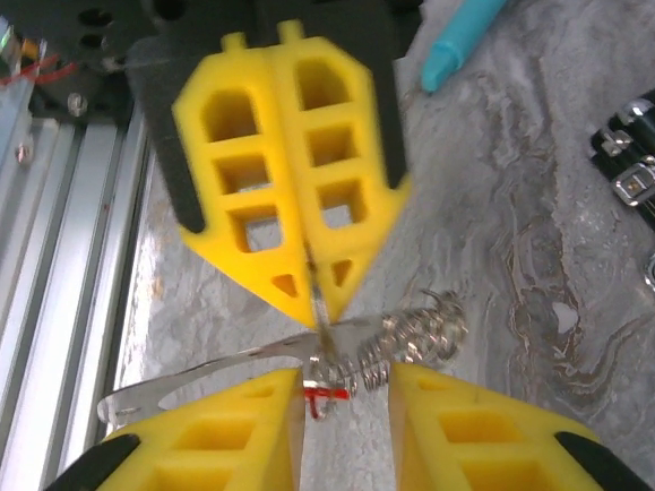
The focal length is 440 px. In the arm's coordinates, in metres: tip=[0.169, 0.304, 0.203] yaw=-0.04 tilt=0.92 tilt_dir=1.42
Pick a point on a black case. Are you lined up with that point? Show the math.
Black case: at (649, 146)
Spot straight below the gripper: (300, 425)
Gap right in the image ≈ 0.240 m
Gap up in the image ≈ 0.176 m
Image right, in the arm's axes = (cos(yaw), sin(yaw)) = (cos(-0.04), sin(-0.04)) = (0.999, -0.040)
Image up, in the arm's axes = (-sin(yaw), cos(yaw)) = (0.040, 0.999)
Move = gap right × image right + gap up × image up = 0.240 × (0.999, -0.040) + 0.176 × (0.040, 0.999) = (0.247, 0.166) m
New position = tip + move = (0.169, 0.304) + (0.247, 0.166) = (0.416, 0.470) m
Distance to move = √(0.247² + 0.166²) = 0.298 m
Lined up (within 0.02 m)? 0.298 ≥ 0.02, so no
